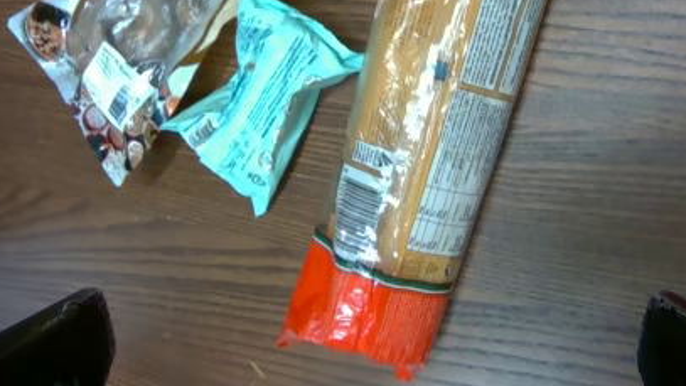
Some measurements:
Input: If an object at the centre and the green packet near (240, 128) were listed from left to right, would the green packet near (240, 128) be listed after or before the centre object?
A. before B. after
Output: A. before
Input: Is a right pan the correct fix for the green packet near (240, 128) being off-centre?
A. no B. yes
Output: A. no
